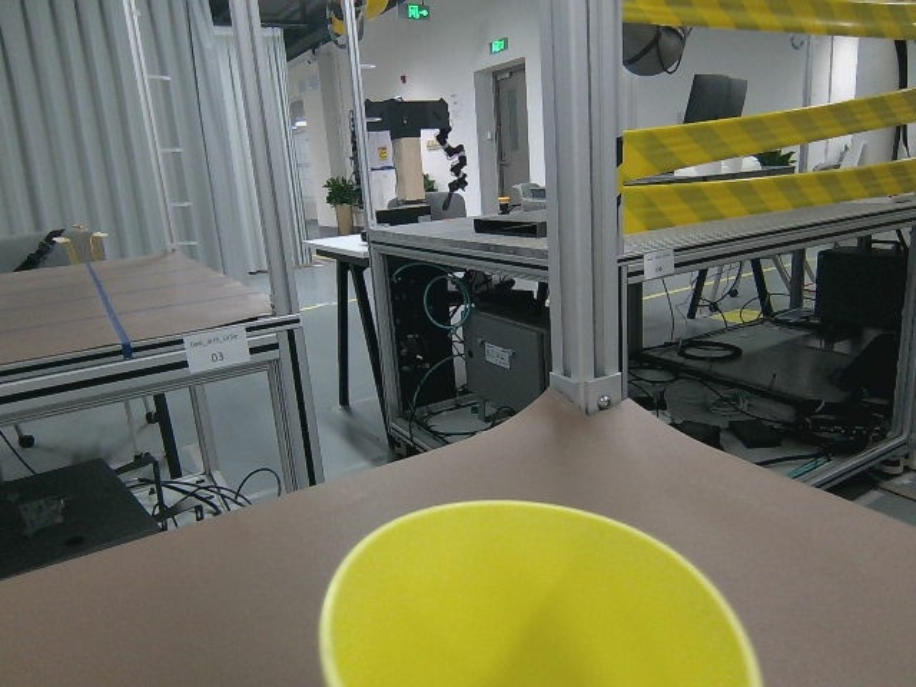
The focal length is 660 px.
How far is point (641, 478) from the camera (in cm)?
33.9
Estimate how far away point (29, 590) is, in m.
0.288
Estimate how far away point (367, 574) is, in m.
0.176
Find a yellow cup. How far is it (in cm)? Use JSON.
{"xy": [596, 629], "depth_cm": 18.9}
